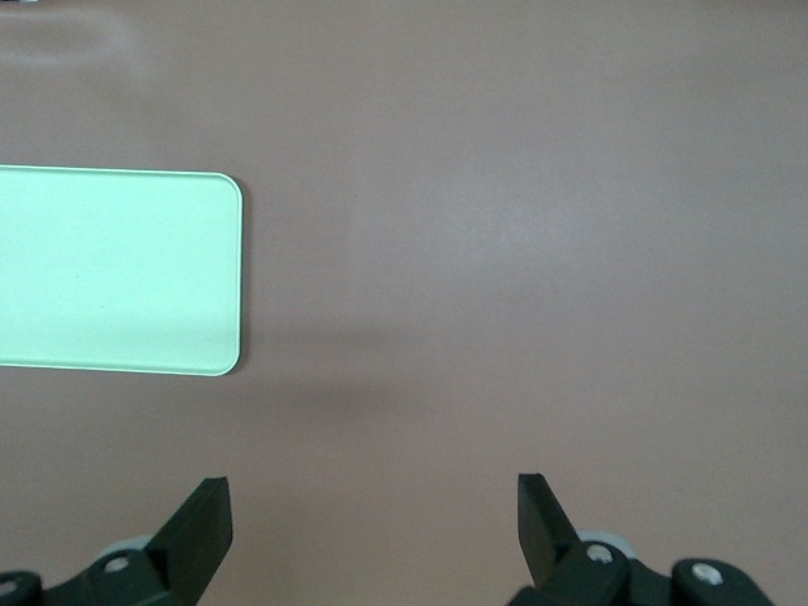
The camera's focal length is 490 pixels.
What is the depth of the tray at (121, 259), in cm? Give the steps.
Real size ≈ 26.4 cm
Edge pixels: (115, 369), (123, 171)
Apparent size = √((123 − 115)² + (369 − 171)²) = 198 px
Depth = focal length × real size ÷ apparent size = 490 × 26.4 ÷ 198 = 65.3 cm
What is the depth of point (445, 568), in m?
0.668
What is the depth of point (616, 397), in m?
0.640
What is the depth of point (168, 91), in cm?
62.7
